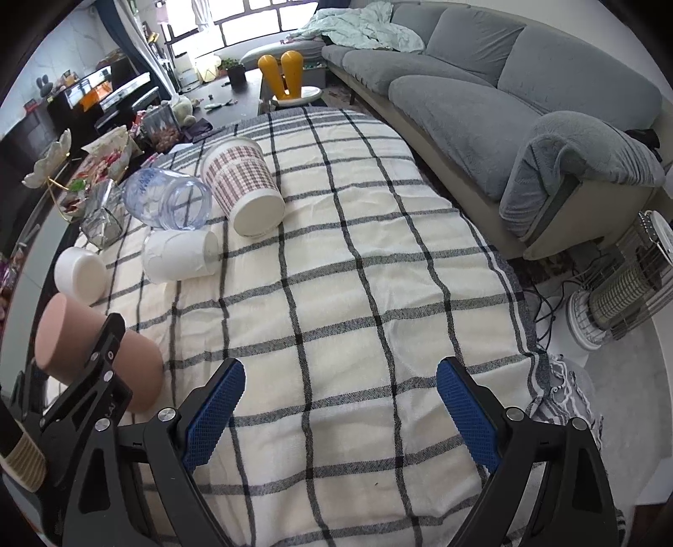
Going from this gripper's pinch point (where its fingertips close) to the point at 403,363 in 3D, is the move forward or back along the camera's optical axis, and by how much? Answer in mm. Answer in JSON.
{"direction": "forward", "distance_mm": 43}

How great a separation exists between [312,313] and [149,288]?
0.18 meters

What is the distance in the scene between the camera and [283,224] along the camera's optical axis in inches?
9.63

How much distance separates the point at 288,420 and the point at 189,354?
100 millimetres

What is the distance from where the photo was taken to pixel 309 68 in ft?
5.02

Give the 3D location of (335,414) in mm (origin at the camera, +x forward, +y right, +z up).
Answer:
(158, -3, -82)

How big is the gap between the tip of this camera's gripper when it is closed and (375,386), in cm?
5.2

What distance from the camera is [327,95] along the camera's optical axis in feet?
5.27

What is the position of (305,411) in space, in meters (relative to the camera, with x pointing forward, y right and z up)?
(0.159, -0.023, -0.081)

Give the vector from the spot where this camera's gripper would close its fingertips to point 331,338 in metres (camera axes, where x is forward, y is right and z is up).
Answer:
(0.057, -0.007, 0.001)

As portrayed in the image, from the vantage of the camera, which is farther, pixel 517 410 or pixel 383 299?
pixel 383 299

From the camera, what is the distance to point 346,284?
0.21m

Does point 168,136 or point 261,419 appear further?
point 168,136

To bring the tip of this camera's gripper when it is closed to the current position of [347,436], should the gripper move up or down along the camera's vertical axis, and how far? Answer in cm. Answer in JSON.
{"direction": "down", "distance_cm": 6.0}

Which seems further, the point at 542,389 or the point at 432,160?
the point at 432,160

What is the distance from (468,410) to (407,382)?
0.294 feet

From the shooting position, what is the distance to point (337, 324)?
0.626 ft

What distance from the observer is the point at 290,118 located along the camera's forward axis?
36.2 centimetres

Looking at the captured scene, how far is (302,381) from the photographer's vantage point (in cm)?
17.2

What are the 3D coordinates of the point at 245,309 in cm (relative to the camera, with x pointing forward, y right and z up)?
(20.2, -7.7, -1.6)

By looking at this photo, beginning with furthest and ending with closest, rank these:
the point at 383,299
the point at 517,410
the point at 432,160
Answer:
1. the point at 432,160
2. the point at 383,299
3. the point at 517,410

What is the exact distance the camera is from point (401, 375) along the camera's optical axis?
6.61 inches

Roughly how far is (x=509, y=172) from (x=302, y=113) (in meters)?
0.45

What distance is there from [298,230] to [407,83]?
0.88 metres

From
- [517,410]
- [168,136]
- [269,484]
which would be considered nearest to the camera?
[517,410]

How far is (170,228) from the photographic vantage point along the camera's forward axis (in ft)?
0.71

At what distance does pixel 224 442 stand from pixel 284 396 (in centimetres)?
6.0
